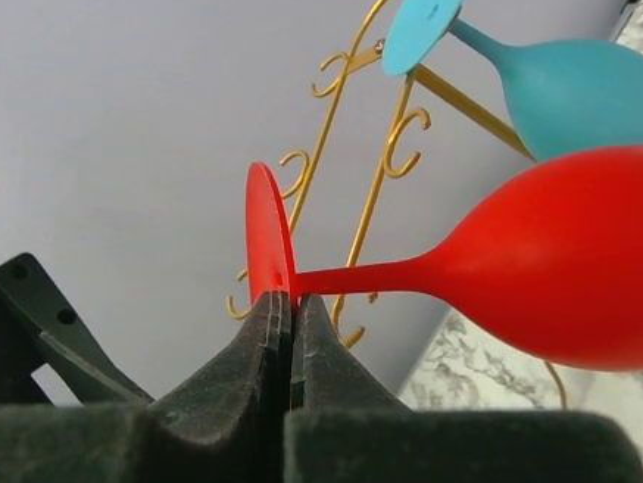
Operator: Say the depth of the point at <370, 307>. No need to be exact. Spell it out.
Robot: Twenty-nine inches
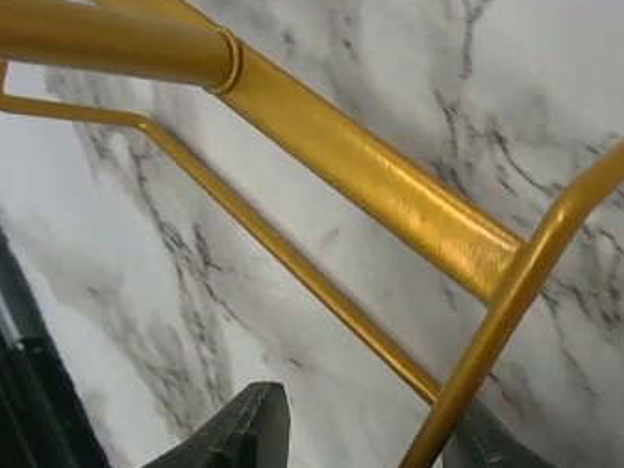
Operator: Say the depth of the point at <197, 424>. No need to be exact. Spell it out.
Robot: Nine inches
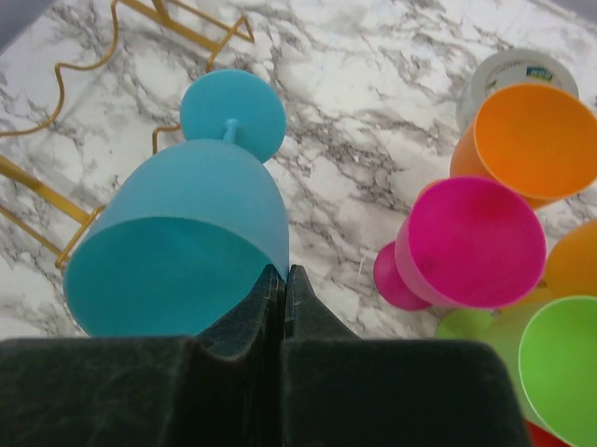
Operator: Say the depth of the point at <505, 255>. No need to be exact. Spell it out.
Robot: Ten inches
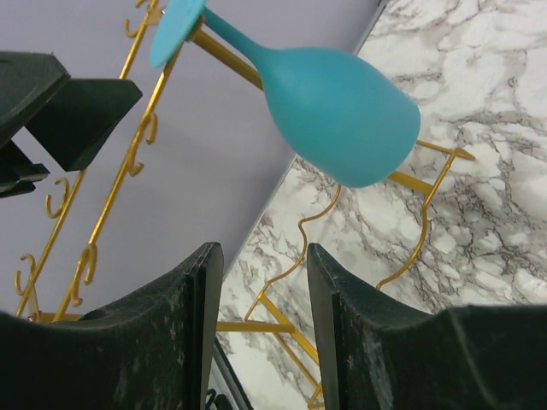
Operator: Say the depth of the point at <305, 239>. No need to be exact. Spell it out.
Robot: Twenty inches
